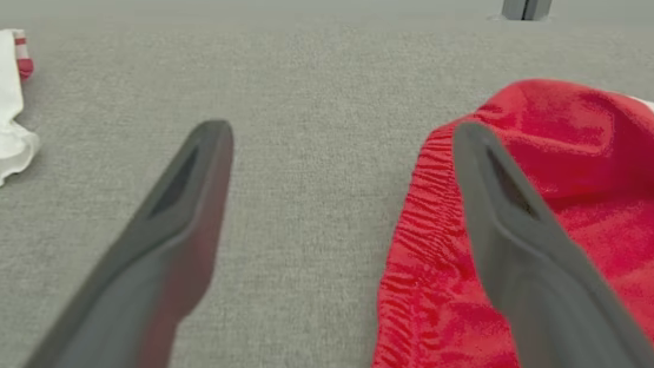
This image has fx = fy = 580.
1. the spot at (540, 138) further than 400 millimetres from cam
nope
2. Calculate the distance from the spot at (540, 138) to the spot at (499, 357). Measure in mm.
Just about 82 millimetres.
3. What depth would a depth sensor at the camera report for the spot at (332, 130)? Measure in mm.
The spot at (332, 130) sits about 294 millimetres away.
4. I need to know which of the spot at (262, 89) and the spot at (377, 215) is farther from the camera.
Looks like the spot at (262, 89).
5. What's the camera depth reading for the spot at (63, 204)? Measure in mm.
253 millimetres, roughly.
